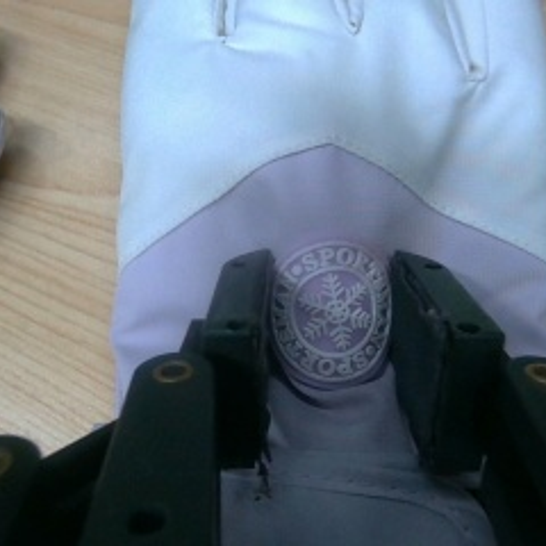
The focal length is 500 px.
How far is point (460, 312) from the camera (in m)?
0.075
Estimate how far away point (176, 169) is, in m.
0.099
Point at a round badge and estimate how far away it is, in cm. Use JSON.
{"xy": [331, 296], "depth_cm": 9.3}
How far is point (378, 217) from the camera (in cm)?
9.7
